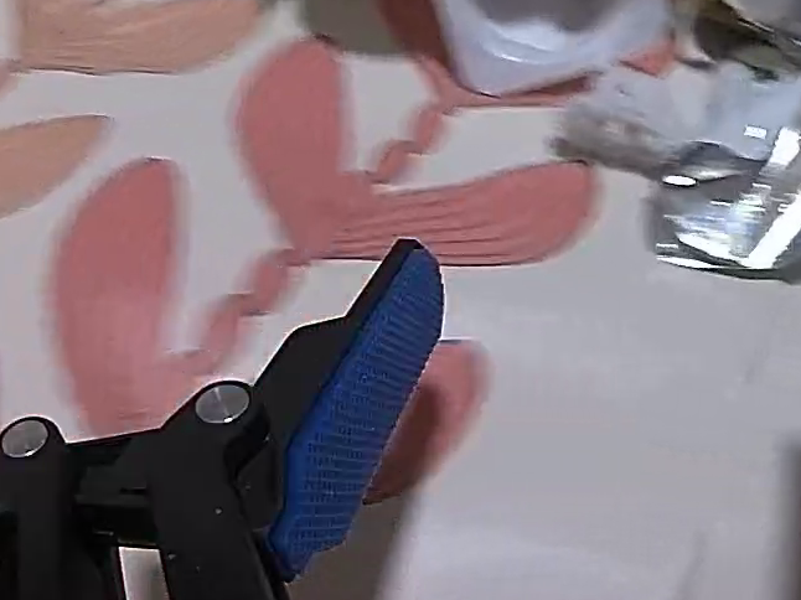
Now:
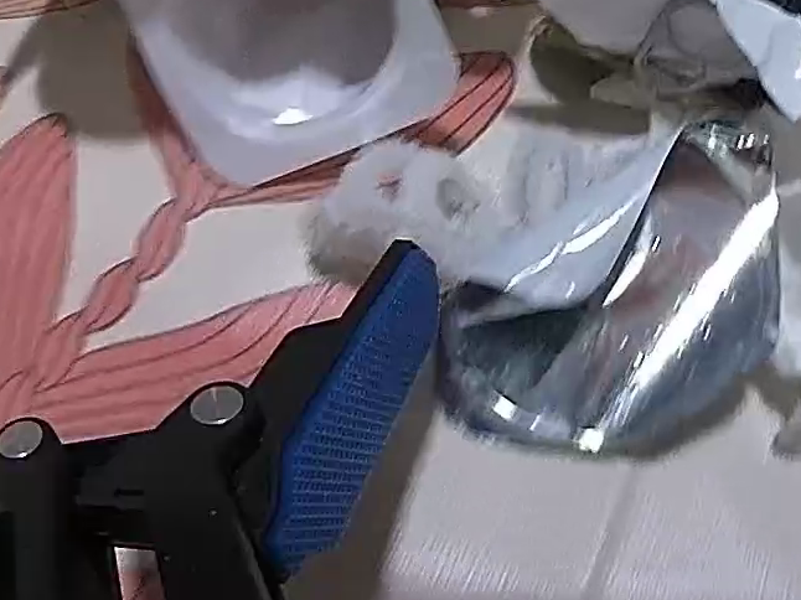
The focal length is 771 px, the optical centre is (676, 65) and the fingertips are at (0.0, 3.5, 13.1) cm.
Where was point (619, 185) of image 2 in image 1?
[772, 104]
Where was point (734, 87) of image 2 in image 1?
out of view
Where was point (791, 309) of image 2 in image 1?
out of view
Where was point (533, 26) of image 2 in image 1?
[699, 5]
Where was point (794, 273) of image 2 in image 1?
out of view
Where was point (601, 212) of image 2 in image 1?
[763, 119]
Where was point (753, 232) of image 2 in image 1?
out of view
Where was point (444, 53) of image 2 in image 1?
[662, 13]
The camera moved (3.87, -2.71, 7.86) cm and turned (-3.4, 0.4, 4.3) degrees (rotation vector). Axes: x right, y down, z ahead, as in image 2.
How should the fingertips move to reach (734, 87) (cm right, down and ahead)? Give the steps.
Same point in image 1: out of view, so can't triangulate
Depth: about 17.1 cm
Right of the camera = (x - centre x) * depth / focal length = (734 - 676) * 17.1 / 771 = 1.3 cm
Down from the camera = (y - centre y) * depth / focal length = (87 - 65) * 17.1 / 771 = 0.5 cm
From the fingertips = (right, down, depth) - fingertips = (1.3, 0.5, 17.1) - (0.0, 3.5, 13.1) = (1.3, -3.0, 4.0) cm
Between the fingers? no
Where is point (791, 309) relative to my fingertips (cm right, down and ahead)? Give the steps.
Same point in image 1: out of view, so can't triangulate
Depth: about 14.1 cm
Right of the camera: about 2.2 cm
Down from the camera: about 4.7 cm
From the fingertips = (right, down, depth) - fingertips = (2.2, 4.7, 14.1) - (0.0, 3.5, 13.1) = (2.2, 1.2, 1.0) cm
Between the fingers? maybe
